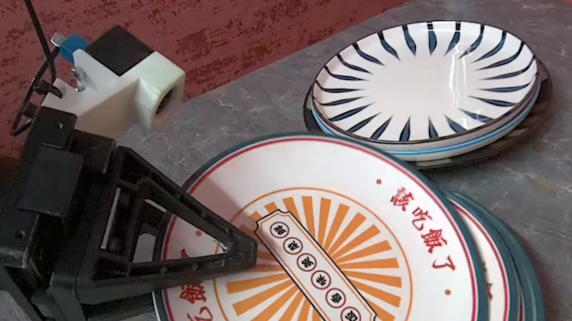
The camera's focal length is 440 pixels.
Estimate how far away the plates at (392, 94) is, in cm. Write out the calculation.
Actual size: about 21.7 cm
Endpoints: (306, 94), (550, 94)
Size in the image = 550 - 306 = 244 px
Depth = focal length * actual size / size in the image = 440 * 21.7 / 244 = 39.1 cm
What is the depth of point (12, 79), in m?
0.485
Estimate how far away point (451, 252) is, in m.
0.257
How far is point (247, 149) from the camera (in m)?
0.280
